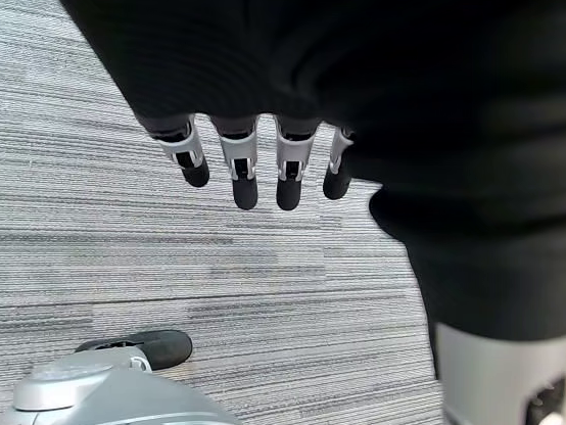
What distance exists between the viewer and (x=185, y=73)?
0.075 metres

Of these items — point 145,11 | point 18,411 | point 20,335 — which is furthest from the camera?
point 20,335

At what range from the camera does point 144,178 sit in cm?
57.7

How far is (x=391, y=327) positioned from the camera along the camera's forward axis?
668 mm

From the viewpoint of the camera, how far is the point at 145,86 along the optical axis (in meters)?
0.080

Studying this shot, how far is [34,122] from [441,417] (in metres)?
0.980

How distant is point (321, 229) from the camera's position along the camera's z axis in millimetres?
665

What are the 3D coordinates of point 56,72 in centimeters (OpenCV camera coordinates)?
(-39.5, -24.3, 57.2)

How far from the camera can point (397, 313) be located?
683 millimetres

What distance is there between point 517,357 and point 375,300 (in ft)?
2.096

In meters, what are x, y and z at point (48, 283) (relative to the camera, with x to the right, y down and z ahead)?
(-0.368, 0.112, 0.485)

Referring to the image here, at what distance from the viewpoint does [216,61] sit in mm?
71

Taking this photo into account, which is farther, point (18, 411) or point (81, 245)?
point (81, 245)

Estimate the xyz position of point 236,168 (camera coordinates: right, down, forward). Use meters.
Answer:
(-0.025, -0.023, 0.173)

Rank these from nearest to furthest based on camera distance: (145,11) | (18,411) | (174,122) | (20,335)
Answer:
(145,11) < (174,122) < (18,411) < (20,335)

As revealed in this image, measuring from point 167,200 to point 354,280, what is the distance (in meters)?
0.403

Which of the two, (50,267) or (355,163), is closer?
(355,163)

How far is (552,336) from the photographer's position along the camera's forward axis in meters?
0.062

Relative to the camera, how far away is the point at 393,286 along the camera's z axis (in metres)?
0.696

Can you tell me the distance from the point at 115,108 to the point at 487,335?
2.171 ft

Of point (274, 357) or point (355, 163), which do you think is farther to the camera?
point (274, 357)

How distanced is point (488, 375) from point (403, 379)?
2.274 ft

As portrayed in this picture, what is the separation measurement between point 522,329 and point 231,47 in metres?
0.081
